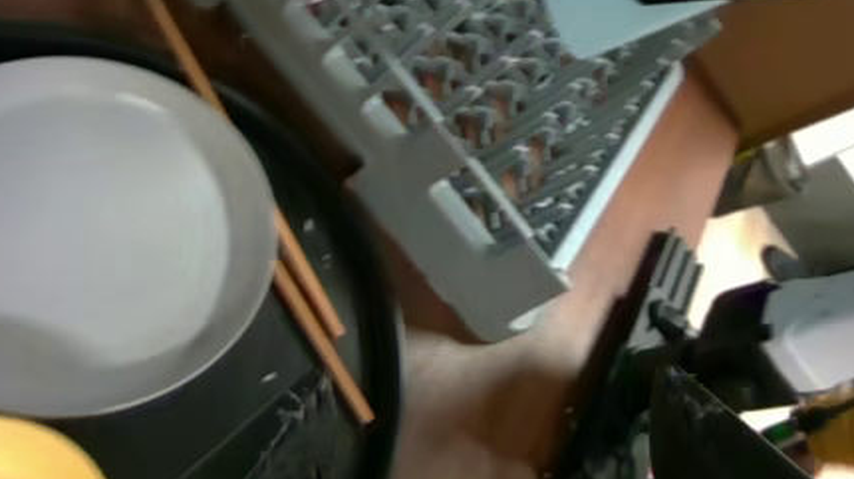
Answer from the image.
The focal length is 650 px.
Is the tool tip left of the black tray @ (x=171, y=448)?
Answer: no
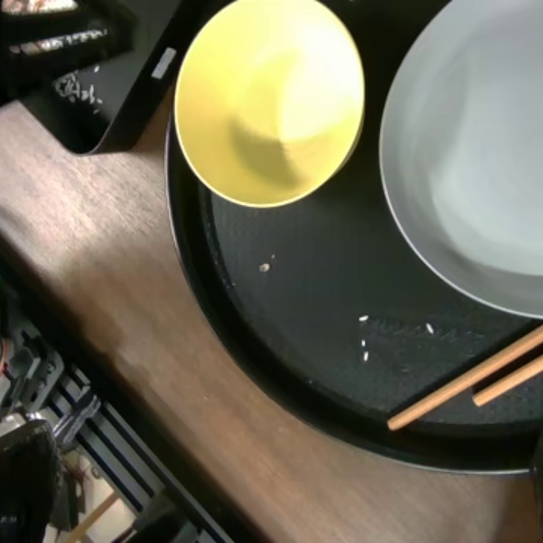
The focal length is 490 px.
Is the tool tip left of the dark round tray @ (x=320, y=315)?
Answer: yes
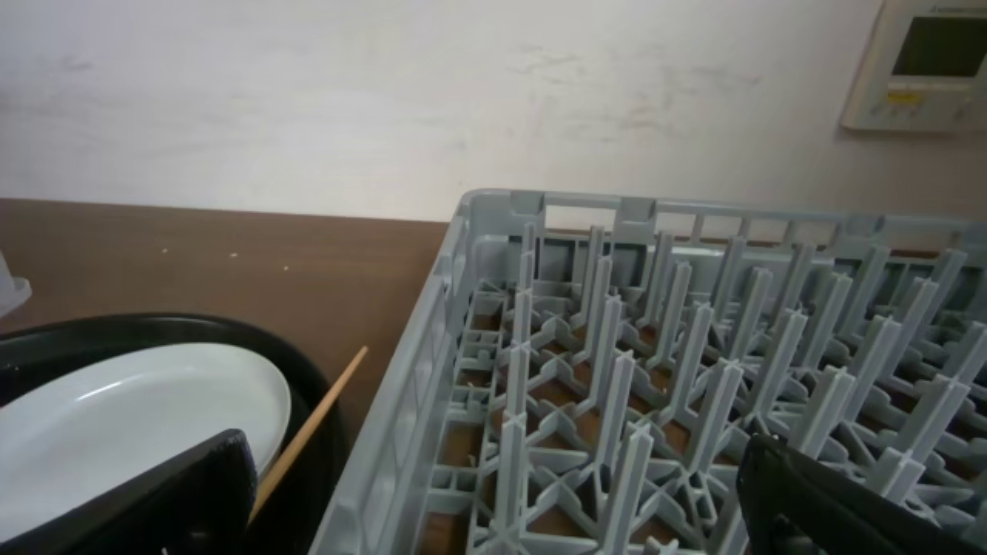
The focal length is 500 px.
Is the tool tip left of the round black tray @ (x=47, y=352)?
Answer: no
